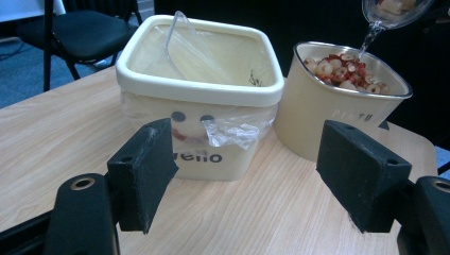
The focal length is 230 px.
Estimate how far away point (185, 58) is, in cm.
32.9
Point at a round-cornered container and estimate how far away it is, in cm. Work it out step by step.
Pixel: (225, 105)
Edges: (122, 88), (275, 112)
Size in pixels = sqrt((275 - 122)**2 + (112 - 88)**2) = 155 px
True size ~ 14.3 cm
Distance = focal length * true size / size in pixels = 230 * 14.3 / 155 = 21.2 cm
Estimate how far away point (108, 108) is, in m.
0.373
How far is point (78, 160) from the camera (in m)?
0.294
